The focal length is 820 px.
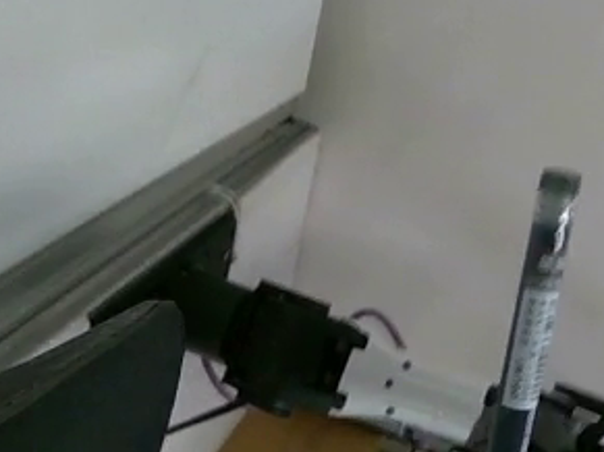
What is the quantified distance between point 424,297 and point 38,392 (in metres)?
0.82

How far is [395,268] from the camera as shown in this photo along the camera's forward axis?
0.90 meters

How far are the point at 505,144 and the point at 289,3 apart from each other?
0.26 meters

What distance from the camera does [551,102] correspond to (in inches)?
29.99

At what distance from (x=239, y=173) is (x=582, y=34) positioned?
0.34 meters

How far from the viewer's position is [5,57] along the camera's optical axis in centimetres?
39.6

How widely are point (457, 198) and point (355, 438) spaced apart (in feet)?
1.02

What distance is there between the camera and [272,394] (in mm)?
581

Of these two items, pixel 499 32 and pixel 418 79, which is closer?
pixel 499 32

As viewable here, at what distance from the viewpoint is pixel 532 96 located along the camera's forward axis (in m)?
0.77

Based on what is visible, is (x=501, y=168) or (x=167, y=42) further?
(x=501, y=168)

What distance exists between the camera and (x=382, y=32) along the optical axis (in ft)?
2.64

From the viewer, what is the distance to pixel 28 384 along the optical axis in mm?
107

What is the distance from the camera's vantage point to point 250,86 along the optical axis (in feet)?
2.22

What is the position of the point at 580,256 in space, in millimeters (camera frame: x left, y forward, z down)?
(-285, 806, 31)

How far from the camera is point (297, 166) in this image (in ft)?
2.75

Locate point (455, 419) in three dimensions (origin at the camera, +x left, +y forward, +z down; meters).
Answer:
(-0.113, 0.589, 0.143)

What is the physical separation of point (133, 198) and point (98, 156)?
6.6cm

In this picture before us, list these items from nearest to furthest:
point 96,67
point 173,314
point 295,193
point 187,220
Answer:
1. point 173,314
2. point 96,67
3. point 187,220
4. point 295,193

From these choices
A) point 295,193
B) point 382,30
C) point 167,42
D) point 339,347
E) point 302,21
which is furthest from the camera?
point 295,193

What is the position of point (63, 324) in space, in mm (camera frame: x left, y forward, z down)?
(142, 522, 60)

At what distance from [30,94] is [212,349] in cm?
26.0

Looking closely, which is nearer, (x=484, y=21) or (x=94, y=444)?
(x=94, y=444)
